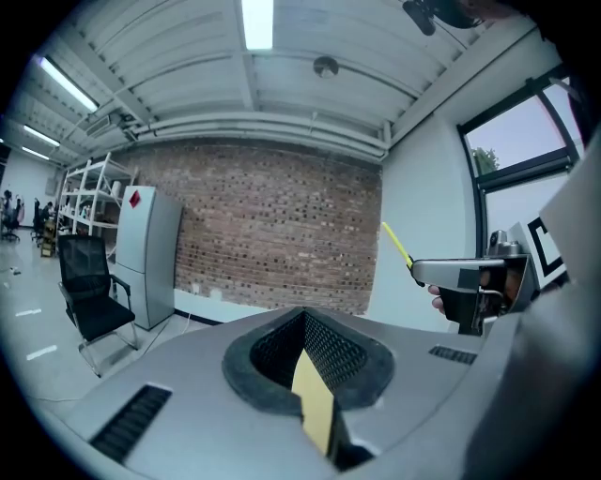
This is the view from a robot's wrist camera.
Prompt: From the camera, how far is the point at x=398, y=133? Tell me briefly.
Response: 1.27 meters from the camera.

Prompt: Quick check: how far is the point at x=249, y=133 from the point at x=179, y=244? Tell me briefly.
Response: Around 1.63 meters.

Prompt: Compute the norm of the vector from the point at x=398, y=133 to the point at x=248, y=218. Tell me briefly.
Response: Best guess: 2.07 meters.

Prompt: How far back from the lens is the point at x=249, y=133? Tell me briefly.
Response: Around 1.46 meters.

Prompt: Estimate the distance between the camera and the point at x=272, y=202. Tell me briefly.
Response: I'd say 1.62 meters.

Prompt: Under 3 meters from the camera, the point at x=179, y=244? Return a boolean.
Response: True

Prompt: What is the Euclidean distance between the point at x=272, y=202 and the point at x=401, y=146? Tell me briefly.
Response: roughly 1.78 meters

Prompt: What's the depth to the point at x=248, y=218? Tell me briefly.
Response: 1.58 meters from the camera.

